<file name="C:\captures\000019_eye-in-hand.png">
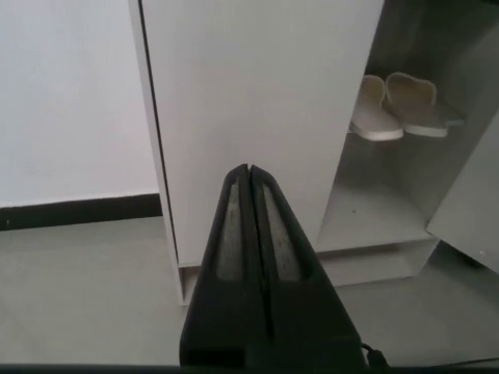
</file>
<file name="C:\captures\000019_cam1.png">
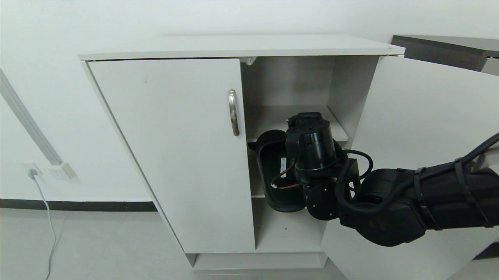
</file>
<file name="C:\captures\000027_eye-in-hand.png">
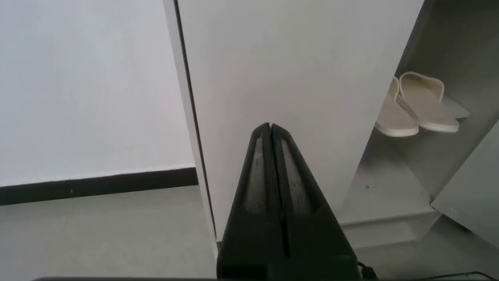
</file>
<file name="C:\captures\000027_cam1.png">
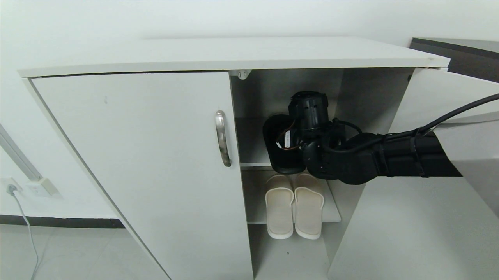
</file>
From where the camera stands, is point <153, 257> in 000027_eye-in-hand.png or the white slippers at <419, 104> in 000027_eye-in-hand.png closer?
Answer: Closer: the white slippers at <419, 104> in 000027_eye-in-hand.png
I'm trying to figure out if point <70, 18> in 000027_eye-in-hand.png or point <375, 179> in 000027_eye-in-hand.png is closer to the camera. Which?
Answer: That's point <70, 18> in 000027_eye-in-hand.png.
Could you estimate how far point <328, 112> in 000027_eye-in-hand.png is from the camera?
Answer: It's 13.3 in away.
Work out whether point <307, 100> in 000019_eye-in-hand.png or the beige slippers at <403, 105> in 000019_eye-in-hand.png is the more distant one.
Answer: Looks like the beige slippers at <403, 105> in 000019_eye-in-hand.png.
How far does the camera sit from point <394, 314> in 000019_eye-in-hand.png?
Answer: Looks like 29.2 in.
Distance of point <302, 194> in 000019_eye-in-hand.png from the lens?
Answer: Roughly 21.0 in from the viewpoint.
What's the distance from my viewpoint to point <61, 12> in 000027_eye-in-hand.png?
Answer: The camera is 19.3 in from point <61, 12> in 000027_eye-in-hand.png.
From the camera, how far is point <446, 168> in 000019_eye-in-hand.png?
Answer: 26.3 in or so.
